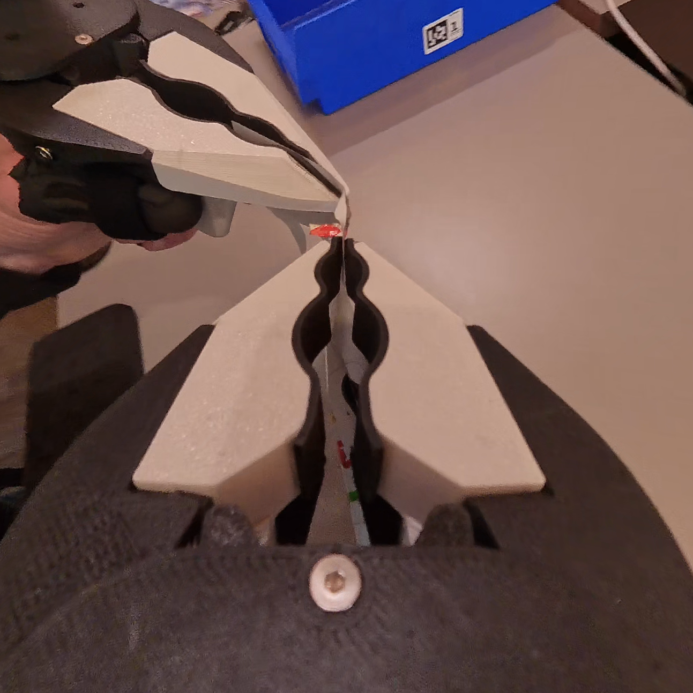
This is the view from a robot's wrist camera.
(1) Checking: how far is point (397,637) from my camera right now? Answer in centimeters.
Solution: 5.1 centimeters
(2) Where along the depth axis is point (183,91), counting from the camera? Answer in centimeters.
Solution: 15.2 centimeters
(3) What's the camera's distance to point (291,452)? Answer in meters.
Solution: 0.072 meters
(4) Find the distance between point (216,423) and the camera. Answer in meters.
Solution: 0.075 meters
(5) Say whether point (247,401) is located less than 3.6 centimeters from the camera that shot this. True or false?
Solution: False
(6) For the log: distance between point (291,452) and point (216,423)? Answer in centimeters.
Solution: 1.4 centimeters
